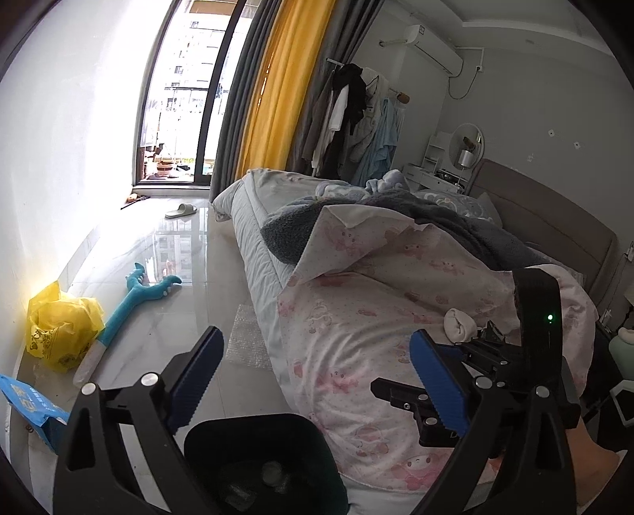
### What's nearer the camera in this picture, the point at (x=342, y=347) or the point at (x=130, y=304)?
point at (x=342, y=347)

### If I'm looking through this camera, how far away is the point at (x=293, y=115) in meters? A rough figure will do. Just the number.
1.7

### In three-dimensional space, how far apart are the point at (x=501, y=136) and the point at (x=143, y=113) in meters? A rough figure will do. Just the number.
3.3

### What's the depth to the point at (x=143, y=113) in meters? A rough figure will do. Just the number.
1.4

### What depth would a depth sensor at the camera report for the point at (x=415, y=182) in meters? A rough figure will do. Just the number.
2.4

